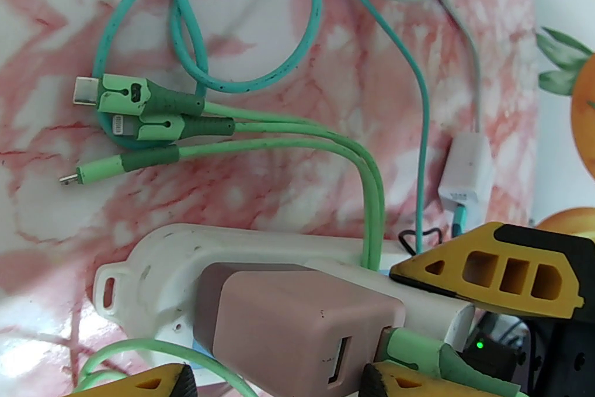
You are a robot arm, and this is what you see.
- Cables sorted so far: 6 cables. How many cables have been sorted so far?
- 6 cables
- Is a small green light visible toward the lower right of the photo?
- Yes, it is.
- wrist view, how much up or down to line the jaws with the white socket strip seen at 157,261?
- In the end effector frame, the vertical misalignment between the approach axis and the white socket strip seen at 157,261 is 1.3 centimetres up.
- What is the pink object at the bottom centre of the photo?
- A charging adapter
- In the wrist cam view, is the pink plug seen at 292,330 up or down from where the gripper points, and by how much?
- Measured in the wrist cam image, the pink plug seen at 292,330's vertical distance from the end effector's aim line is 2.0 centimetres up.
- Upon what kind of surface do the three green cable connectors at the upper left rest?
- They rest on a pink and white marbled surface.
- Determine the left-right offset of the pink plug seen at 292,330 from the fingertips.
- Seen from the wrist camera, the pink plug seen at 292,330 is offset from the fingertips by 0.9 centimetres right.
